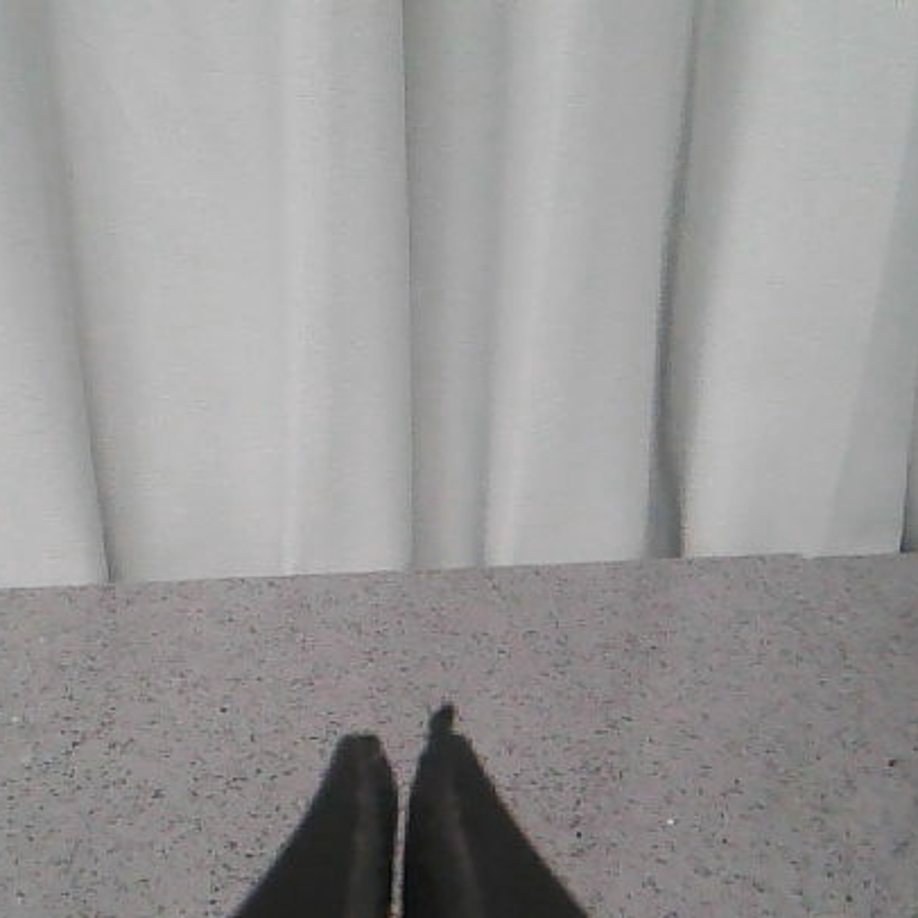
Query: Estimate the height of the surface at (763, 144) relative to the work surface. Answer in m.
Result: 0.219 m
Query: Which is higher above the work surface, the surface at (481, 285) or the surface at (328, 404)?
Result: the surface at (481, 285)
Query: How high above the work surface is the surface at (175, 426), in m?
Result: 0.074 m
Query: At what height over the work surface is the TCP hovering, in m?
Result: 0.217 m
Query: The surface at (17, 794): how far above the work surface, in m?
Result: 0.000 m
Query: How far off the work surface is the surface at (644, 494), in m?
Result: 0.034 m
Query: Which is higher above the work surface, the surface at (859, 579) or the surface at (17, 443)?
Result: the surface at (17, 443)
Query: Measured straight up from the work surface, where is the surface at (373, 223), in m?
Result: 0.186 m
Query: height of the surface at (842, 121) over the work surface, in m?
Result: 0.231 m
